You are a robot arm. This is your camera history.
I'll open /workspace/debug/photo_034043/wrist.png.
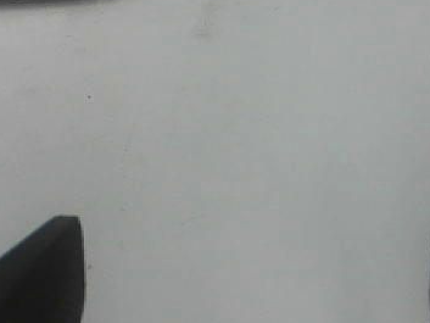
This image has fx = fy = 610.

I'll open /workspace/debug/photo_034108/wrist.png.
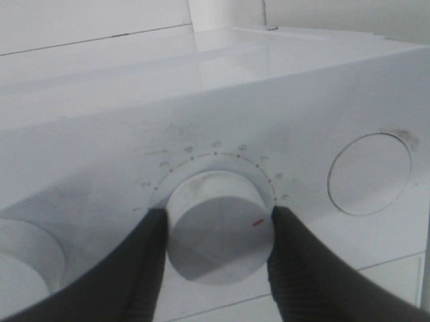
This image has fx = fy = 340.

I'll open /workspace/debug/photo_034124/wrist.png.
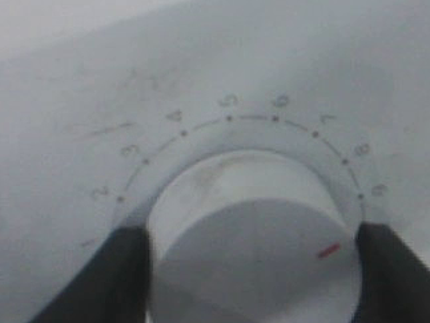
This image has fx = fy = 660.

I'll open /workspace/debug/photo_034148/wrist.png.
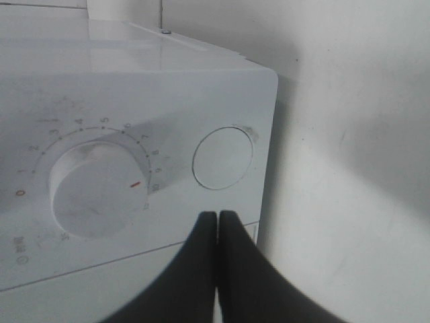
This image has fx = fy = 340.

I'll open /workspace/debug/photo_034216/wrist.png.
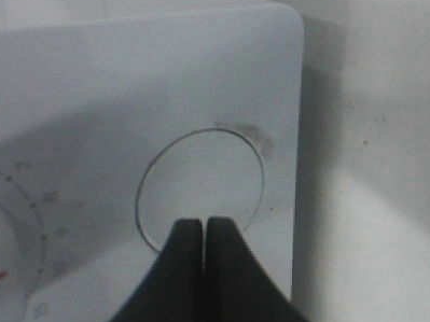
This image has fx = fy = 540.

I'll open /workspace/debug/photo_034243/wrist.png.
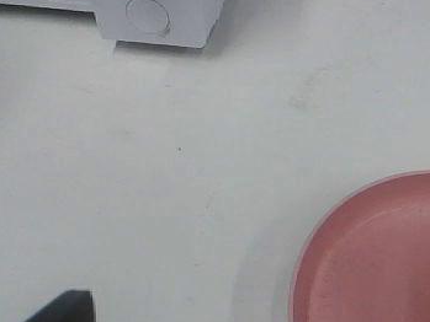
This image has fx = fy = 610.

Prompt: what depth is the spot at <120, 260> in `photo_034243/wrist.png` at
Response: 41.5 centimeters

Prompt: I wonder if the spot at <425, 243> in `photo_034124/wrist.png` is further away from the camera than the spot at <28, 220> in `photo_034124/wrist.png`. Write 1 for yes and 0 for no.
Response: 1

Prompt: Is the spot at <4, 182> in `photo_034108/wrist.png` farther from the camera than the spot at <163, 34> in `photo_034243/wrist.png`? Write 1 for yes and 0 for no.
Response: 0

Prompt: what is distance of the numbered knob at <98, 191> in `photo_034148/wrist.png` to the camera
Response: 14.1 centimeters

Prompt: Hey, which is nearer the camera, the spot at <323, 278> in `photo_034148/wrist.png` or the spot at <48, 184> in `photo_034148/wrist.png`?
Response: the spot at <48, 184> in `photo_034148/wrist.png`

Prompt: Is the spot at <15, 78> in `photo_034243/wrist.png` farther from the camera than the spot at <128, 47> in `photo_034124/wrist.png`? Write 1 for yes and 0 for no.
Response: 1

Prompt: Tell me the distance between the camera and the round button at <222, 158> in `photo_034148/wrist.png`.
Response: 18.4 centimeters

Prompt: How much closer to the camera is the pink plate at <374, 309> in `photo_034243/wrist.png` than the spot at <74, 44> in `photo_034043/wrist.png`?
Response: 13.8 centimeters

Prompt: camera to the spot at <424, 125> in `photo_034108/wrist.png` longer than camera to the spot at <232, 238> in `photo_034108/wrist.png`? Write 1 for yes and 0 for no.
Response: 1

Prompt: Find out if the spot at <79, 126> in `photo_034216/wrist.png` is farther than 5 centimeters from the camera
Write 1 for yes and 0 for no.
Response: 1

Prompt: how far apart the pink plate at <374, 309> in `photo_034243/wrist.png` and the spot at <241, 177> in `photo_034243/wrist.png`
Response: 14.0 centimeters

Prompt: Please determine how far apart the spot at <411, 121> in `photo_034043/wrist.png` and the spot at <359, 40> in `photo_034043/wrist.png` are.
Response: 8.8 centimeters

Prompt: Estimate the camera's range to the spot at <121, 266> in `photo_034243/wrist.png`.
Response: 41.2 centimeters

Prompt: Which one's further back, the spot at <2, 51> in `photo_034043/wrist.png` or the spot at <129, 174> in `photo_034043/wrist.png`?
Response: the spot at <2, 51> in `photo_034043/wrist.png`

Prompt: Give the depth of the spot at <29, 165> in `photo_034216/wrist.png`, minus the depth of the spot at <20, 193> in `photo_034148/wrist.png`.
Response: -2.1 centimeters

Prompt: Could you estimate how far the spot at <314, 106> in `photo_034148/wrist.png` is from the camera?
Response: 17.7 centimeters

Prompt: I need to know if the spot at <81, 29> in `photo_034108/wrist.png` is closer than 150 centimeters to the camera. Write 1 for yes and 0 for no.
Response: 1

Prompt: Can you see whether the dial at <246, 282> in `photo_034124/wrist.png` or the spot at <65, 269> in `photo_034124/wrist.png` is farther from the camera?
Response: the spot at <65, 269> in `photo_034124/wrist.png`

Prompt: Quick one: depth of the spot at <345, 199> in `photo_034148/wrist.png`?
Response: 16.4 centimeters

